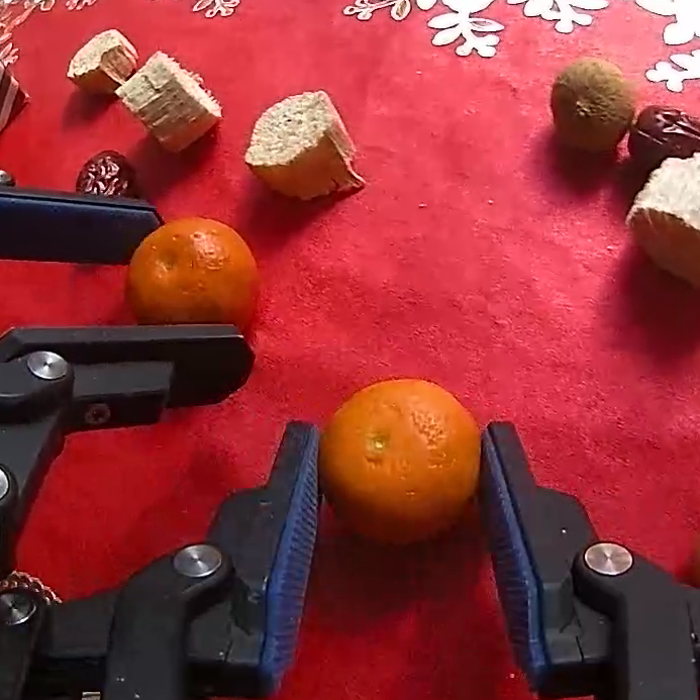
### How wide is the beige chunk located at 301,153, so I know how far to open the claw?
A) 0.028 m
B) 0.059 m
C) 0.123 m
A

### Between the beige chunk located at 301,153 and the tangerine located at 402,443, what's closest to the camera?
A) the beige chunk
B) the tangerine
B

